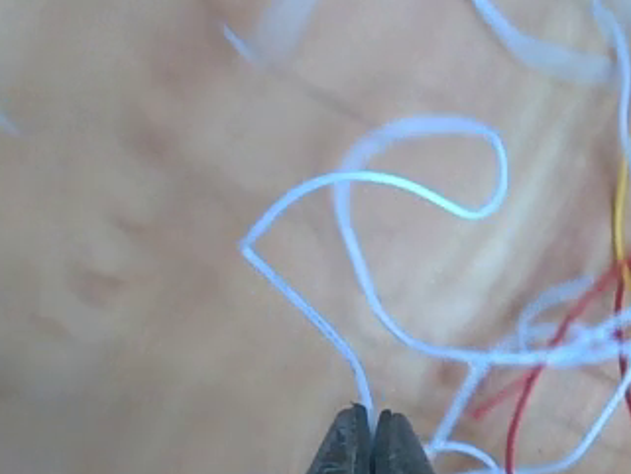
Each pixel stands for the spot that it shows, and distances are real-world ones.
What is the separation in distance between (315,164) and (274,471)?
82 mm

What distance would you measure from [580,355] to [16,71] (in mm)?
161

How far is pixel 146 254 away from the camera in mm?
214

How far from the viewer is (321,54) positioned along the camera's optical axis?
0.213 meters

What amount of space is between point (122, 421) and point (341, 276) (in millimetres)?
67

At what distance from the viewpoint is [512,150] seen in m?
0.222

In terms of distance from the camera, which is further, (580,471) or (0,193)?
(580,471)

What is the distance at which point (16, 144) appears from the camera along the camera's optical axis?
0.682 ft

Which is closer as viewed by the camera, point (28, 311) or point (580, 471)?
point (28, 311)

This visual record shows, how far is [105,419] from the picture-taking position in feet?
0.716

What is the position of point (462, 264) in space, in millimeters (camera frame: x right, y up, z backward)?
(39, -8, -224)

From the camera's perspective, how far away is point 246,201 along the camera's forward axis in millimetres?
216

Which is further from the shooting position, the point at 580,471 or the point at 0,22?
the point at 580,471

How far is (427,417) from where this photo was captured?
9.00 inches

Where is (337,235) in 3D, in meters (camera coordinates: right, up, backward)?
(0.006, 0.000, -0.219)

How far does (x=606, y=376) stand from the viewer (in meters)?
0.233

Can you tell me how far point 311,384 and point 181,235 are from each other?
0.051 m
